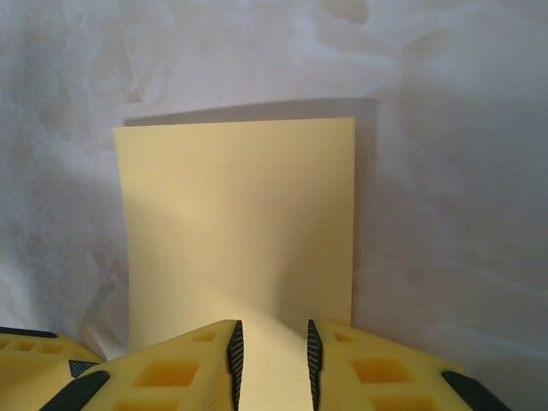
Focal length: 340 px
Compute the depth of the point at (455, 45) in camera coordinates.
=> 6.9cm
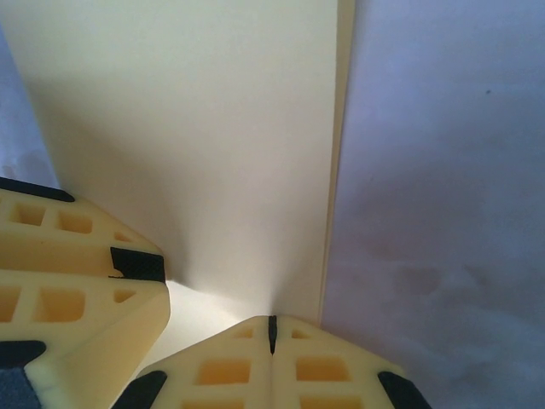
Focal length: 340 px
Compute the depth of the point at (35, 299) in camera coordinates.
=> 7.3cm
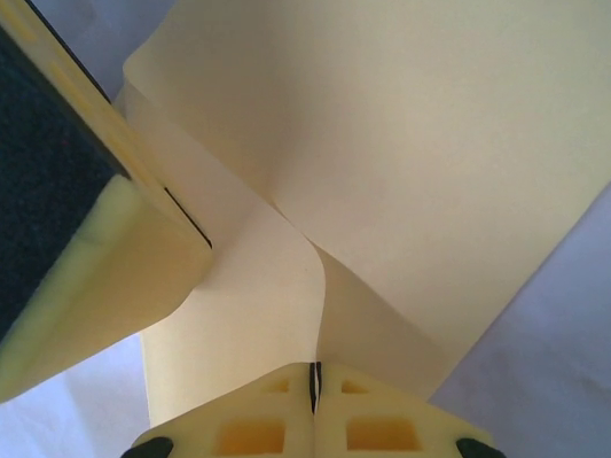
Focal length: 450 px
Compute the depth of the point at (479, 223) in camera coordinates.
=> 8.7cm
